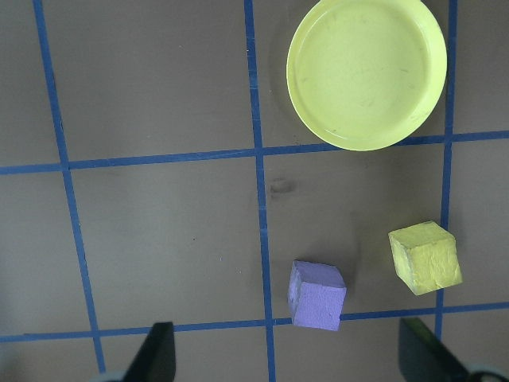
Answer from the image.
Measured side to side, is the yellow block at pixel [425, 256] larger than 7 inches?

no

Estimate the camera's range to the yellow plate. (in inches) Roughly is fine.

approximately 17 inches

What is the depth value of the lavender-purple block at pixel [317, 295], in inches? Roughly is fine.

approximately 17 inches

